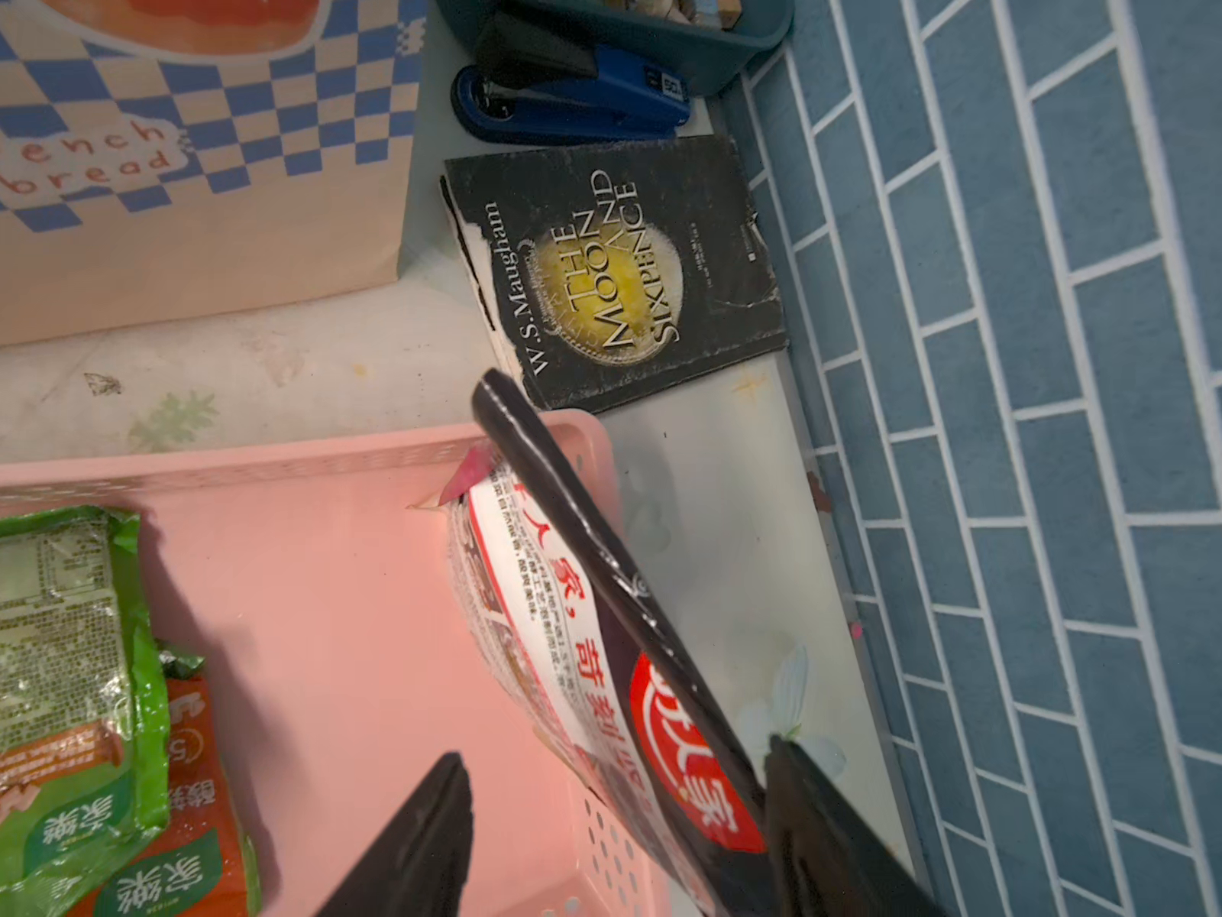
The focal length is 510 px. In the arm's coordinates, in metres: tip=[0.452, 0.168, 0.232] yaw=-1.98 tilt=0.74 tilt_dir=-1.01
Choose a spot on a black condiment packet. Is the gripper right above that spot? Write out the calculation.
Black condiment packet: at (580, 627)
Where the gripper would land: (516, 690)
Gap right in the image ~ 0.002 m
Gap up in the image ~ 0.021 m
Image right, in the arm's axes = (cos(yaw), sin(yaw)) = (cos(-1.98), sin(-1.98)) = (-0.398, -0.917)
Image up, in the arm's axes = (-sin(yaw), cos(yaw)) = (0.917, -0.398)
Move = gap right * image right + gap up * image up = 0.002 * (-0.398, -0.917) + 0.021 * (0.917, -0.398) = (0.018, -0.010) m
New position = tip + move = (0.452, 0.168) + (0.018, -0.010) = (0.470, 0.158) m
Length of the move = sqrt(0.018**2 + (-0.010)**2) = 0.021 m
Lined up (within 0.02 m)? 0.021 >= 0.02, so no
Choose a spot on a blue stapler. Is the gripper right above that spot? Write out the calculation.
Blue stapler: at (573, 103)
Where the gripper would land: (516, 690)
Gap right in the image ~ 0.062 m
Gap up in the image ~ 0.291 m
Image right, in the arm's axes = (cos(yaw), sin(yaw)) = (cos(-1.98), sin(-1.98)) = (-0.398, -0.917)
Image up, in the arm's axes = (-sin(yaw), cos(yaw)) = (0.917, -0.398)
Move = gap right * image right + gap up * image up = 0.062 * (-0.398, -0.917) + 0.291 * (0.917, -0.398) = (0.242, -0.173) m
New position = tip + move = (0.452, 0.168) + (0.242, -0.173) = (0.694, -0.005) m
Length of the move = sqrt(0.242**2 + (-0.173)**2) = 0.297 m
Lined up (within 0.02 m)? 0.297 >= 0.02, so no
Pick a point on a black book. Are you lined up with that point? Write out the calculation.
Black book: at (620, 270)
Where the gripper would land: (516, 690)
Gap right in the image ~ 0.108 m
Gap up in the image ~ 0.208 m
Image right, in the arm's axes = (cos(yaw), sin(yaw)) = (cos(-1.98), sin(-1.98)) = (-0.398, -0.917)
Image up, in the arm's axes = (-sin(yaw), cos(yaw)) = (0.917, -0.398)
Move = gap right * image right + gap up * image up = 0.108 * (-0.398, -0.917) + 0.208 * (0.917, -0.398) = (0.148, -0.182) m
New position = tip + move = (0.452, 0.168) + (0.148, -0.182) = (0.600, -0.014) m
Length of the move = sqrt(0.148**2 + (-0.182)**2) = 0.235 m
Lined up (within 0.02 m)? 0.235 >= 0.02, so no
